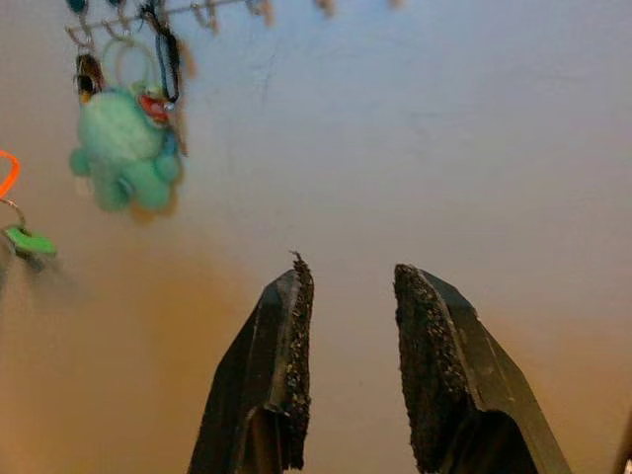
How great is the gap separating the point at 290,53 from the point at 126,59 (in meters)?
0.143

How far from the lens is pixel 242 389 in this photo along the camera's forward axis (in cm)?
7.1

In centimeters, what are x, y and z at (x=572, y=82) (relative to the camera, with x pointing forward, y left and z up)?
(20.4, -13.1, 7.7)

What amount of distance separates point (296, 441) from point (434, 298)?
0.041 m

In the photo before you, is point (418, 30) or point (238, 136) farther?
point (238, 136)

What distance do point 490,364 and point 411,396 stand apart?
2.6 centimetres

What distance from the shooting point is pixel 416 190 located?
254 millimetres

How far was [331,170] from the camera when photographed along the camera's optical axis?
10.72 inches

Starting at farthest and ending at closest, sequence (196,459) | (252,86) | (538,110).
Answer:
(252,86), (538,110), (196,459)

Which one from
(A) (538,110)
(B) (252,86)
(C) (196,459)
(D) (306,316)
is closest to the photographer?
(C) (196,459)

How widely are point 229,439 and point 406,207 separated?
0.701ft

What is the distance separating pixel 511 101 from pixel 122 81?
285 millimetres

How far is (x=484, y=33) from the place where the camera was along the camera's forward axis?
0.214 m

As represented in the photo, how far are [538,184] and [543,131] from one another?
0.029m

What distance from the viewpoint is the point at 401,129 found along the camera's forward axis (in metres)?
0.246

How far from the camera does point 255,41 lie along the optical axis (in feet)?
0.880

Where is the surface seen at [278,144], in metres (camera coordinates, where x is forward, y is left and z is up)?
(0.283, 0.026, 0.062)

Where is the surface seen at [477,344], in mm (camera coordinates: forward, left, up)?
(77, -31, -21)

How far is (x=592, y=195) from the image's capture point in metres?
0.215

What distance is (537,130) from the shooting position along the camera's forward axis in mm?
217

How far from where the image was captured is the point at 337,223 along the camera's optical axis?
0.924 feet

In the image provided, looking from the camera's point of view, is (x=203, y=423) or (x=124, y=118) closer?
(x=203, y=423)

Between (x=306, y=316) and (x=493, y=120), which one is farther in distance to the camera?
(x=493, y=120)
